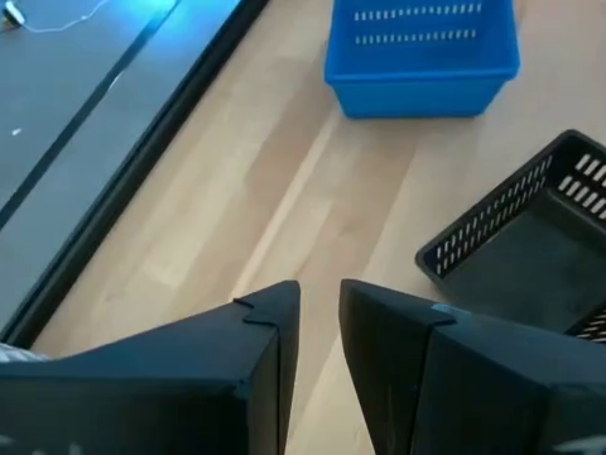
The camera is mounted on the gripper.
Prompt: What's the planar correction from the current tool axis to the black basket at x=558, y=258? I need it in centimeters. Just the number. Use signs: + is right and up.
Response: [19.4, -6.6]

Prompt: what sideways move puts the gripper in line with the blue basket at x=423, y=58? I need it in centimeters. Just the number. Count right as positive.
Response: 13.6

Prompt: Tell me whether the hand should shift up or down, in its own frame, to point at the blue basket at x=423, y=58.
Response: up

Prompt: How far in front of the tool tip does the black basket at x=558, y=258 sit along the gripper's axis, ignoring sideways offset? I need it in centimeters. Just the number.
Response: 18.0

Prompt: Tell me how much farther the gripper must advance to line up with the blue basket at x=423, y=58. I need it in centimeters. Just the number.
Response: 36.7

